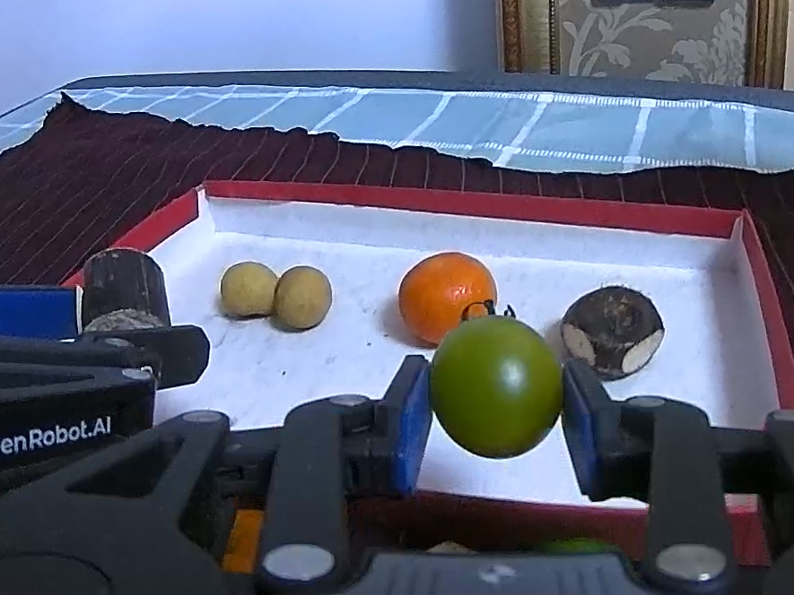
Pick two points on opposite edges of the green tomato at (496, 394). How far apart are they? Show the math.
Physical size: about 2.9 cm
Endpoints: (496, 315), (496, 457)
Apparent size = 457 - 315 = 142 px
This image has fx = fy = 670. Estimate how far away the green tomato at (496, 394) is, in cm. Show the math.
Distance from the camera = focal length * physical size / apparent size = 670 * 2.9 / 142 = 13.7 cm
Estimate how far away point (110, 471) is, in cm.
7.1
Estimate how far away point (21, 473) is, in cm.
9.6
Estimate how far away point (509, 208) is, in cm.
34.8
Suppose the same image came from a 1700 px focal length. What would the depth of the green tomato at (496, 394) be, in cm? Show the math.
Distance from the camera = focal length * physical size / apparent size = 1700 * 2.9 / 142 = 34.7 cm
